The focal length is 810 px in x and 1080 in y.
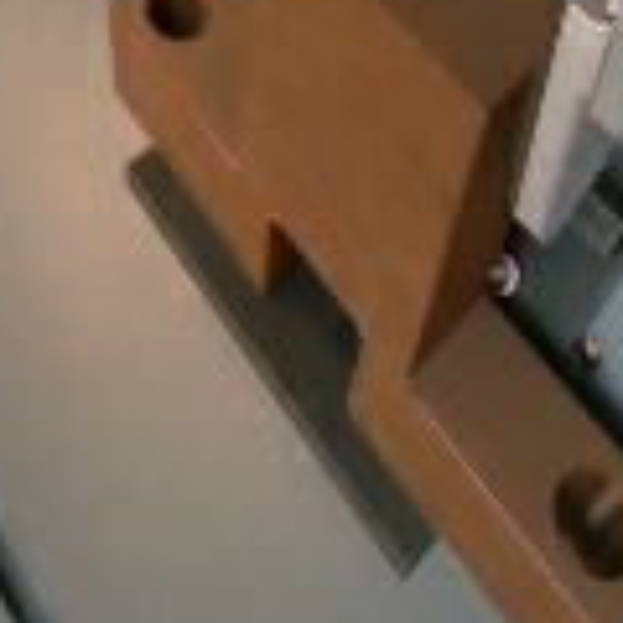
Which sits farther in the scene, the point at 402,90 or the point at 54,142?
the point at 54,142

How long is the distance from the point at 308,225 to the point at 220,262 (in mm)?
48

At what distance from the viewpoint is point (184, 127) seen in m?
0.22

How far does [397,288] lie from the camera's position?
0.577ft

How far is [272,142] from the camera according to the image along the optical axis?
19.0 centimetres

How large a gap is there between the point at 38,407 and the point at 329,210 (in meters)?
0.18

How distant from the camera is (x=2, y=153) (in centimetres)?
32.4

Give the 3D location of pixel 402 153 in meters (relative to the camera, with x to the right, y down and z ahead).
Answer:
(0.017, -0.023, 0.153)

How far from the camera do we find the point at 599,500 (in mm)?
195

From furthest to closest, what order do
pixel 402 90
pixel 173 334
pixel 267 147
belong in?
pixel 173 334 > pixel 267 147 > pixel 402 90

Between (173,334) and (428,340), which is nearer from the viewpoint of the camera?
(428,340)

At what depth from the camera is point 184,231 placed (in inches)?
9.31

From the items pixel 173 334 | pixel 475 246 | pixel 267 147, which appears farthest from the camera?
pixel 173 334

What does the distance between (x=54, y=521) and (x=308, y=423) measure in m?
0.14

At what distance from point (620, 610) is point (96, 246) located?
20.2cm

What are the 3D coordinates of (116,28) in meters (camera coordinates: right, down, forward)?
(-0.057, -0.062, 0.233)

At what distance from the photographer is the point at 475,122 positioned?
13.4 centimetres

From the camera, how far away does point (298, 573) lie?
0.27m

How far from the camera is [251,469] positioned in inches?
10.74

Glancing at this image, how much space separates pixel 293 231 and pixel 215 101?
0.04m

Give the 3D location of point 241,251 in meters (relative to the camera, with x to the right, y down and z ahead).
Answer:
(-0.020, -0.013, 0.230)

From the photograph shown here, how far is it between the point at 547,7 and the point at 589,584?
3.65 inches

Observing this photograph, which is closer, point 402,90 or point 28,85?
point 402,90
